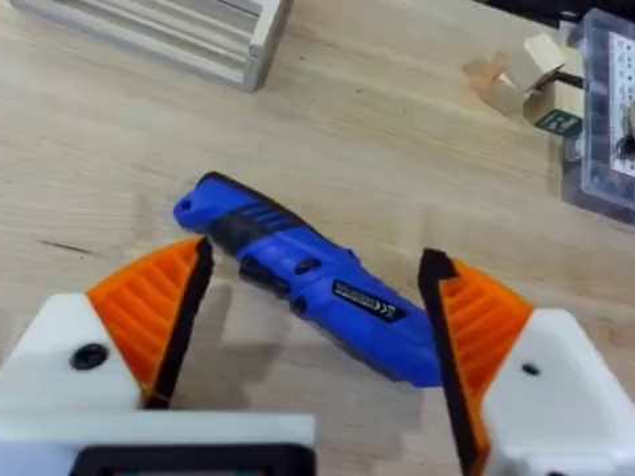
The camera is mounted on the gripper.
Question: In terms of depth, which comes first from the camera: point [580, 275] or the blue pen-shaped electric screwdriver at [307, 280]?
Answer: the blue pen-shaped electric screwdriver at [307, 280]

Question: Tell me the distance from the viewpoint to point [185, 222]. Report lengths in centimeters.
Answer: 31.0 cm

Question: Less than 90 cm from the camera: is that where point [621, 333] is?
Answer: yes

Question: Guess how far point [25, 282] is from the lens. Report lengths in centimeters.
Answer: 28.8 cm

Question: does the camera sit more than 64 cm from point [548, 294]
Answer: no

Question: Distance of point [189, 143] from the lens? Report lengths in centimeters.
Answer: 34.3 cm

